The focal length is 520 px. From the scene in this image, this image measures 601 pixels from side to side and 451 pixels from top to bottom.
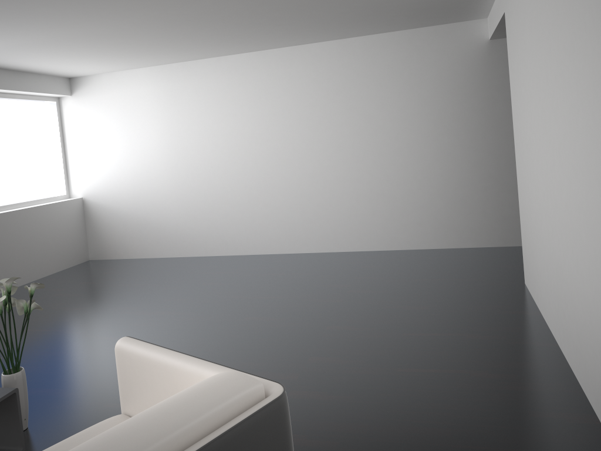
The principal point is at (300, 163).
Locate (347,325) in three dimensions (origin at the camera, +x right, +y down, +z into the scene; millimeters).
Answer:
(343, 1173, 3755)

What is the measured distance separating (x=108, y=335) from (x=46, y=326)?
0.75m

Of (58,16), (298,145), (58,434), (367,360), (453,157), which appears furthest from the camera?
(298,145)

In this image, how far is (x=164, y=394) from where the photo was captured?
181 cm

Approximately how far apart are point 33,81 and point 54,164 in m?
1.29

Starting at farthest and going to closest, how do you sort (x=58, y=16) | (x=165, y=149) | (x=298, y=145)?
(x=165, y=149) → (x=298, y=145) → (x=58, y=16)

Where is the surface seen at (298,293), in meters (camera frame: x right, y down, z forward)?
(-0.02, 1.17, 4.64)

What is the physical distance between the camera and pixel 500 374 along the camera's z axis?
2.81 metres

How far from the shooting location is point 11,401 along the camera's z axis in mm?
2464

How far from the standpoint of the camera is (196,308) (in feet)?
14.7

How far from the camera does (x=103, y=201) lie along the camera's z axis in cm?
700

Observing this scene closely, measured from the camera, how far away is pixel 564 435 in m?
2.21

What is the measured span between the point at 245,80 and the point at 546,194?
4.08m

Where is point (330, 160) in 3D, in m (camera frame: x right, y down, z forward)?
(0.36, -0.03, 6.14)

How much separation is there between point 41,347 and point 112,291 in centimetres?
144

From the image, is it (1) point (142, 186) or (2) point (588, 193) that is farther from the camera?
(1) point (142, 186)

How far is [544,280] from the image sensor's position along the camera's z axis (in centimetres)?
341

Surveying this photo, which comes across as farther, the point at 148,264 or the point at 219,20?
the point at 148,264

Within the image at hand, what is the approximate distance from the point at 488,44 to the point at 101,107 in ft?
16.1

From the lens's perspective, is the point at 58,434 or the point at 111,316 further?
the point at 111,316

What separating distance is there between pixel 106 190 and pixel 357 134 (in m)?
3.48

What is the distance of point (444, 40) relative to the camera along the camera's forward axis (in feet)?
18.8

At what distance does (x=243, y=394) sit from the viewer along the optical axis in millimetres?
1399
